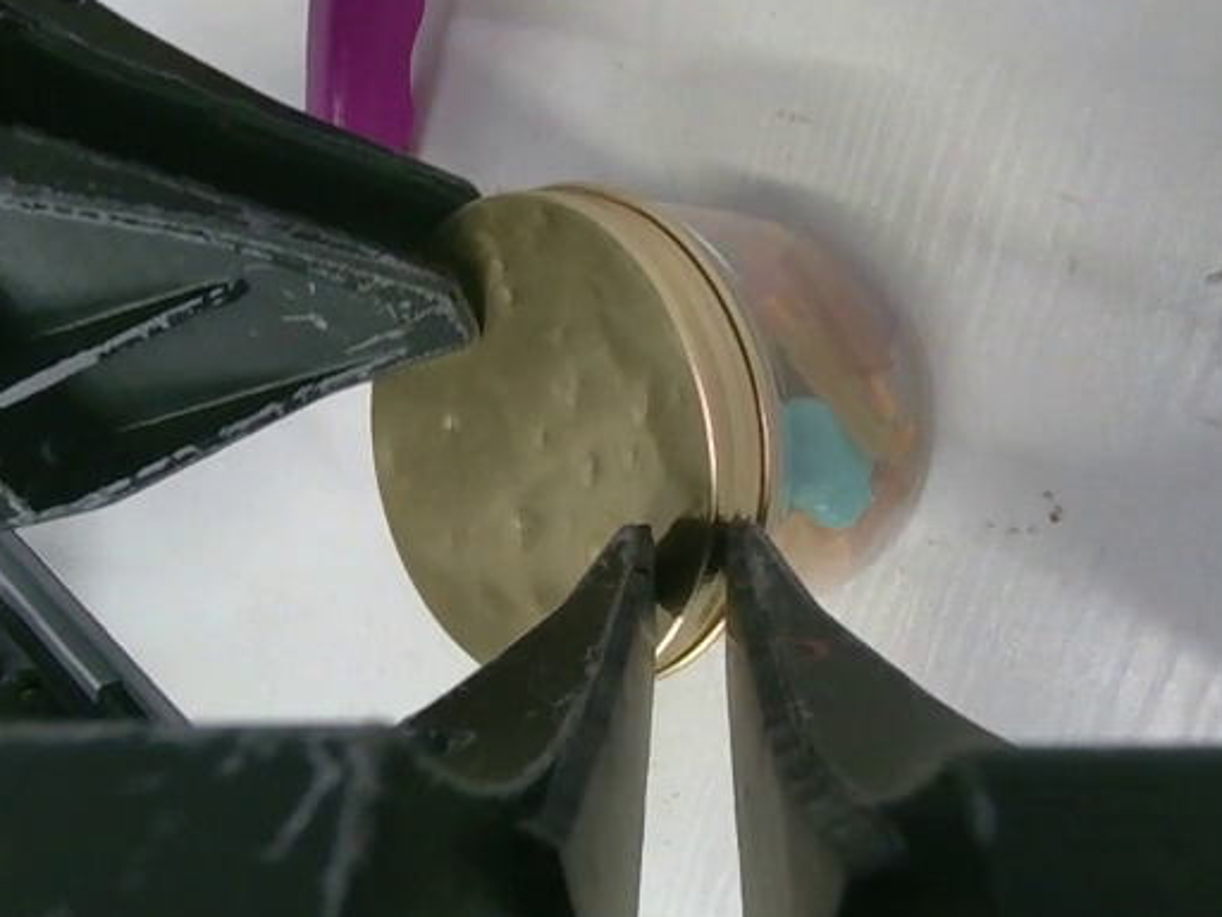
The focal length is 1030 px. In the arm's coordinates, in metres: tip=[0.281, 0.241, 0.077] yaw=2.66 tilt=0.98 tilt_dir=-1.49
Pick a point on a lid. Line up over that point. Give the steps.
Lid: at (535, 416)
Spot straight below the gripper: (839, 505)
Offset right in the image: about -0.029 m
Offset up in the image: about 0.016 m
Image right, in the arm's axes = (cos(yaw), sin(yaw)) = (cos(2.66), sin(2.66)) = (-0.886, 0.463)
Image up, in the arm's axes = (-sin(yaw), cos(yaw)) = (-0.463, -0.886)
Move = offset right * image right + offset up * image up = -0.029 * (-0.886, 0.463) + 0.016 * (-0.463, -0.886) = (0.018, -0.028) m
Goal = tip + move = (0.281, 0.241) + (0.018, -0.028) = (0.299, 0.213) m
Length of the move = sqrt(0.018^2 + (-0.028)^2) = 0.033 m
Lined up before moving (within 0.02 m)? 0.033 >= 0.02, so no
